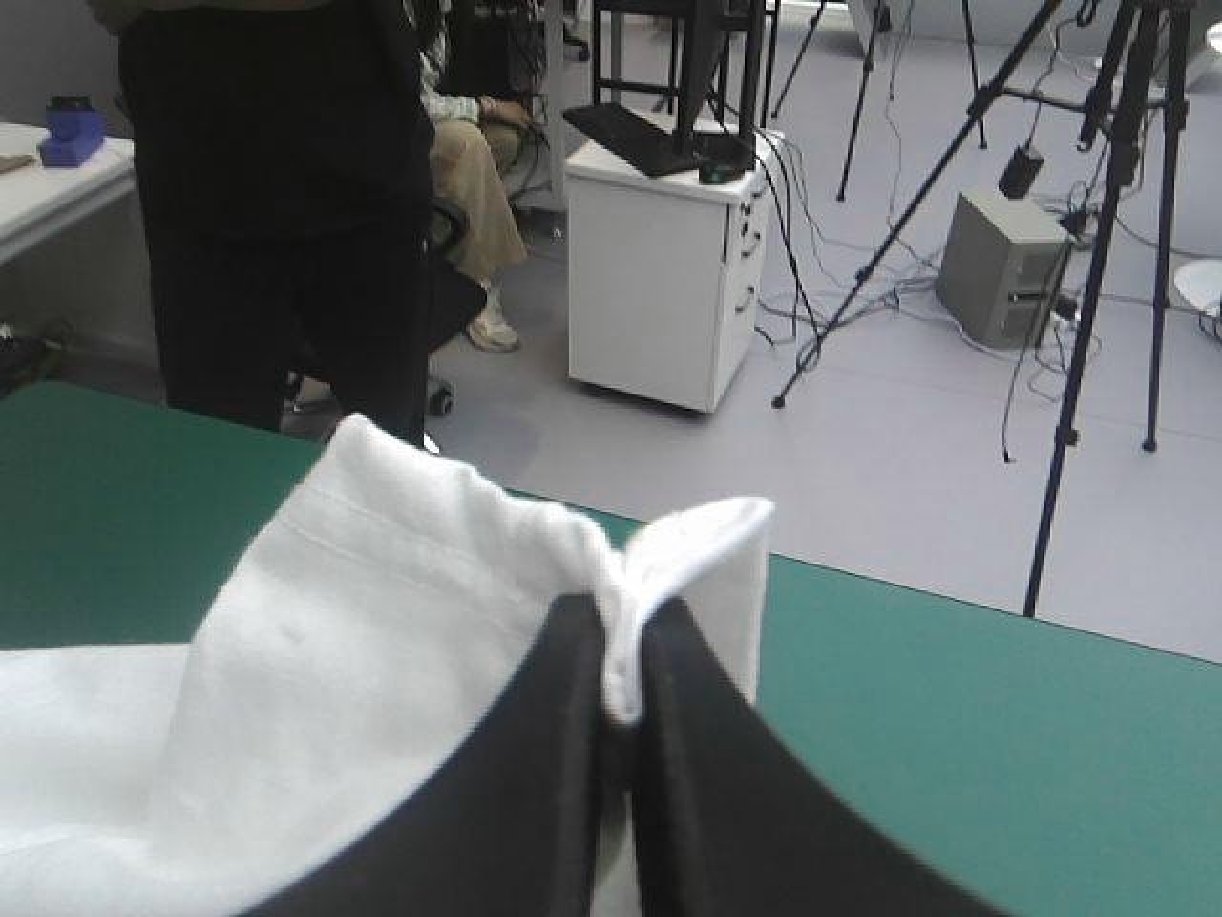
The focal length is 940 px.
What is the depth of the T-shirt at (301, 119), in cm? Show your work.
Real size ≈ 33.3 cm
Edge pixels: (135, 129), (423, 113)
Size in pixels = √((423 - 135)² + (129 - 113)²) = 288 px
Depth = focal length · real size / size in pixels = 940 · 33.3 / 288 = 108.7 cm
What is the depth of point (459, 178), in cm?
210.0
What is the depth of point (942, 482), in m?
2.053
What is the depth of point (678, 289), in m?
2.055
